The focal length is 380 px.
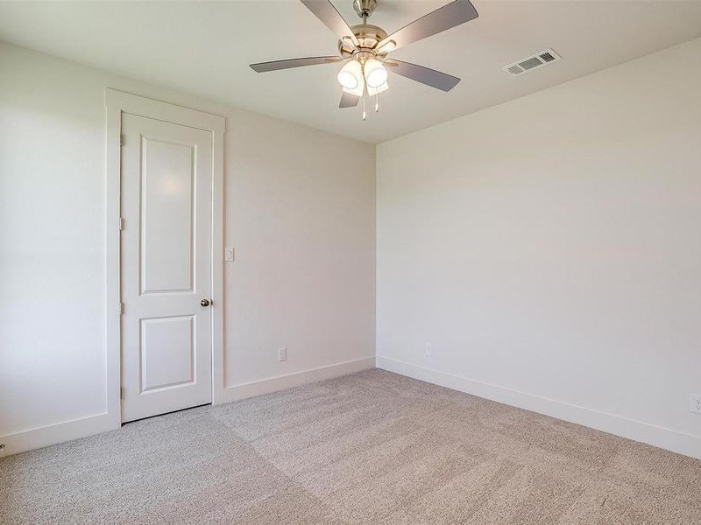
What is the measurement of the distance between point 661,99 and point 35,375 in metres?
4.61

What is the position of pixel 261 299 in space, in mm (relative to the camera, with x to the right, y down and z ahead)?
(-856, 358, 3701)

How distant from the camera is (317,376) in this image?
13.3ft

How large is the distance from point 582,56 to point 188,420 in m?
3.94

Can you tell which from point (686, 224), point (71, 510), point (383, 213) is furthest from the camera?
point (383, 213)

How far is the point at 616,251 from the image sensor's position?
2.74 metres

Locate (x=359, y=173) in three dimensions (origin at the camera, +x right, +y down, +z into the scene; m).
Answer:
(0.11, -1.05, 4.49)

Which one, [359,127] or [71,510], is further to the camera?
[359,127]

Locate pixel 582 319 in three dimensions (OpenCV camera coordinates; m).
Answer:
(1.79, 0.44, 2.93)

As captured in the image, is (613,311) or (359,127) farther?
(359,127)

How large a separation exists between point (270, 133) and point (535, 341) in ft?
10.1

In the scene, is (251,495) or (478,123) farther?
(478,123)

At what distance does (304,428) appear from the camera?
2899 mm

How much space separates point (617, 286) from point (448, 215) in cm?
161

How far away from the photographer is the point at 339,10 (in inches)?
83.5

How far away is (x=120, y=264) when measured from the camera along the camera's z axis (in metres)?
2.93

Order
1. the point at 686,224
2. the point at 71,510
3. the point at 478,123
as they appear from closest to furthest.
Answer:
the point at 71,510, the point at 686,224, the point at 478,123

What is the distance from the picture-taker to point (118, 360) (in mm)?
2914

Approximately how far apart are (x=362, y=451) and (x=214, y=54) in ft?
9.35

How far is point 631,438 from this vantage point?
2650 millimetres

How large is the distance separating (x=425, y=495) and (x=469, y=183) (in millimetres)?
2711

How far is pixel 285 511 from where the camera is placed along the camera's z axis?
1.93 metres

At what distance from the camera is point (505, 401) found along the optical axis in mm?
3372
